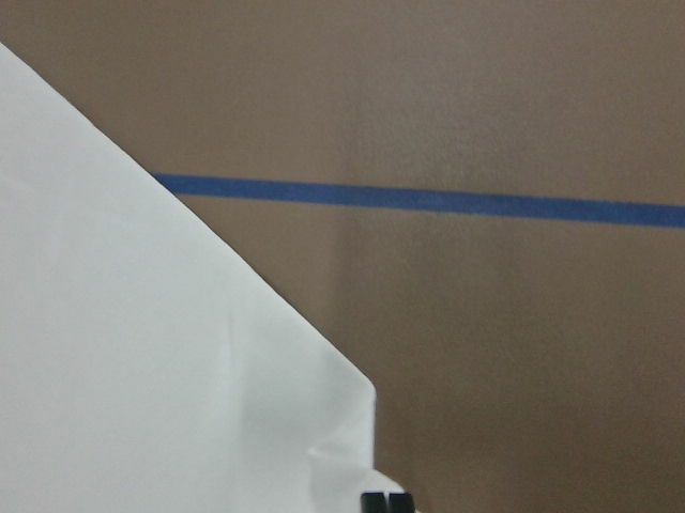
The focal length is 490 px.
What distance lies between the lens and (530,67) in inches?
9.28

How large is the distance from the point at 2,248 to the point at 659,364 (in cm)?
29.3

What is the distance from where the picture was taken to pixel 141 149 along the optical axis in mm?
247

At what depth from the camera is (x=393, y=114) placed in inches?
9.30

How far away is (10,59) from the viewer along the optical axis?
276 mm

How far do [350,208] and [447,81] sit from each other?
8.0cm

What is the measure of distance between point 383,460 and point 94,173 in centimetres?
19.1

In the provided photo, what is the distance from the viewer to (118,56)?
268 millimetres

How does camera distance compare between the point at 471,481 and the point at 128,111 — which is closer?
the point at 471,481

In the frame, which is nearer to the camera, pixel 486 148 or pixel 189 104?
pixel 486 148

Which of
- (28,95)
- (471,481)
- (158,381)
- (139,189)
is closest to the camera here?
(471,481)

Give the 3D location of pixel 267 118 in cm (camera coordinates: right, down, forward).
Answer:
(-3.8, -6.8, 24.4)

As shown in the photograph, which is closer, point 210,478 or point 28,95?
point 210,478

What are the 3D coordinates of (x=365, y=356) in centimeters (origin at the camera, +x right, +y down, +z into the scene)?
(0.9, 4.2, 20.2)

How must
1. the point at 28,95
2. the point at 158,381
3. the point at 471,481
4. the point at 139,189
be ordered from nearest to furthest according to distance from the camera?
1. the point at 471,481
2. the point at 158,381
3. the point at 139,189
4. the point at 28,95

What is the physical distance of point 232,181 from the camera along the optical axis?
23.5cm

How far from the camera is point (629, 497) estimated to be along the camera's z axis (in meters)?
0.18

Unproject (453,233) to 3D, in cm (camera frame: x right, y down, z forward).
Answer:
(4.7, -0.9, 21.4)

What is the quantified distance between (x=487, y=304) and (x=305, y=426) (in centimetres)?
8.9

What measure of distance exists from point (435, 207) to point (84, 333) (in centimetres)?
16.5

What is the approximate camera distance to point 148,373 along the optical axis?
21.0cm

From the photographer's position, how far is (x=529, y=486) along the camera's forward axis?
0.18 m

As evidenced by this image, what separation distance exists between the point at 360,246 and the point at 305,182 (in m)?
0.04
